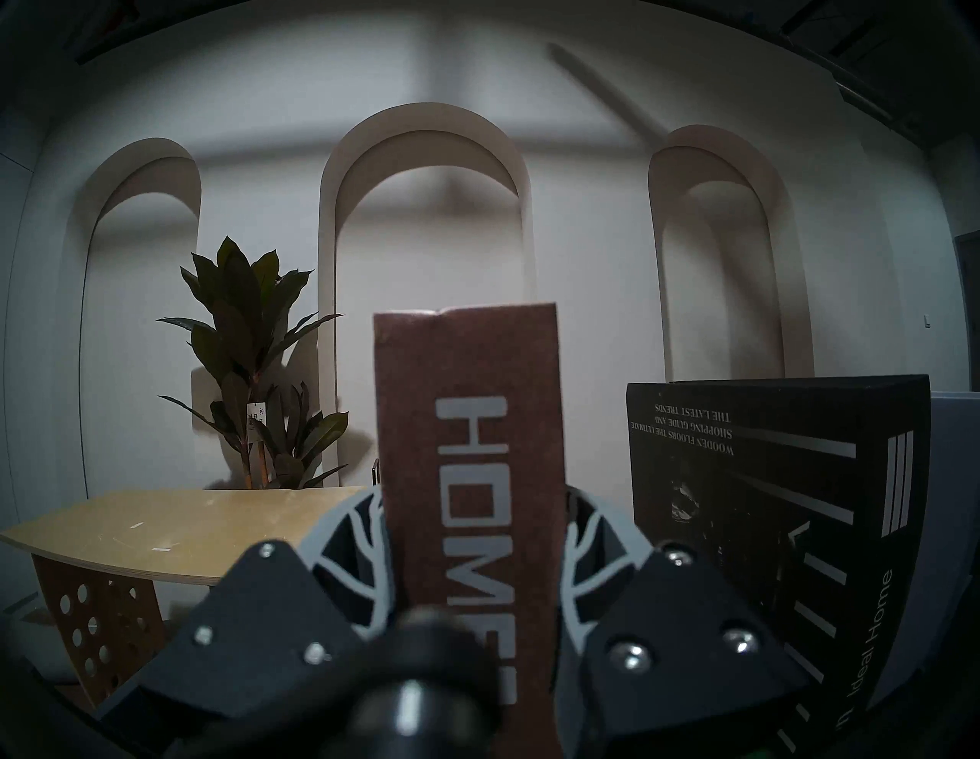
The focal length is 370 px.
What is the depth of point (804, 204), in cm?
149.6
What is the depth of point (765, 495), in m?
0.123
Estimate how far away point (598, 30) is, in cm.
144.2
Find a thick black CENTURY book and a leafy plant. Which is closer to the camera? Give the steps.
Thick black CENTURY book: at (791, 483), depth: about 11.0 cm
Leafy plant: at (294, 438), depth: about 122.8 cm
Compare the depths: 11.0 < 122.8
Closer: thick black CENTURY book
